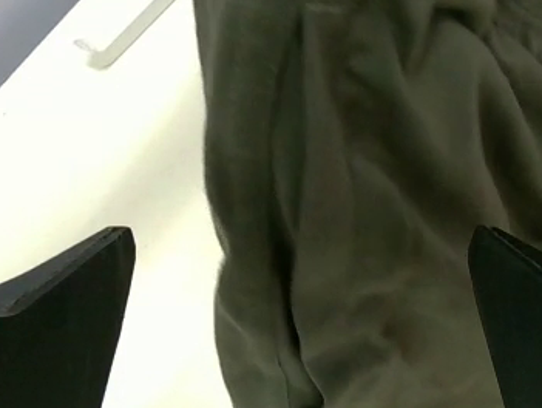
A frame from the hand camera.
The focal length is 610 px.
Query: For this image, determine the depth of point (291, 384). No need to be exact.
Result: roughly 20 centimetres
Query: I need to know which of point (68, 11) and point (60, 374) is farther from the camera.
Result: point (68, 11)
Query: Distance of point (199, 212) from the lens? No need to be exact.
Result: roughly 50 centimetres
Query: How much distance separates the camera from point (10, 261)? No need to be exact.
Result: roughly 53 centimetres
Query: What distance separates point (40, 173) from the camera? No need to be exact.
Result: roughly 56 centimetres
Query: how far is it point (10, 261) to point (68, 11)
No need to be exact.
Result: roughly 26 centimetres
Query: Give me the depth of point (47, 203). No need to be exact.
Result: roughly 54 centimetres
